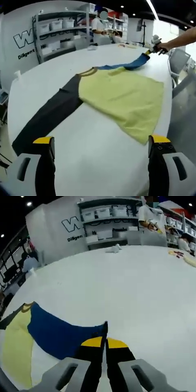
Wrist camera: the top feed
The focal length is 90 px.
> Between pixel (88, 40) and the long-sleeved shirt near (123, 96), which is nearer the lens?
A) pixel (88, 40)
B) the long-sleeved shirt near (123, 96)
B
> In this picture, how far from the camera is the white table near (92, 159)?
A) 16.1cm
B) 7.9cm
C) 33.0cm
A
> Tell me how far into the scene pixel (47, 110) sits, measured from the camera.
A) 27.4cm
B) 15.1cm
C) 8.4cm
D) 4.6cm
A
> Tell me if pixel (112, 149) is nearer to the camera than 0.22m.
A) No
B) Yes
B
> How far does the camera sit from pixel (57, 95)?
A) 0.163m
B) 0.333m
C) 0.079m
B
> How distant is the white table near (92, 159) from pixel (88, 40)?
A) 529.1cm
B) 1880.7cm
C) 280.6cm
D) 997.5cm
C
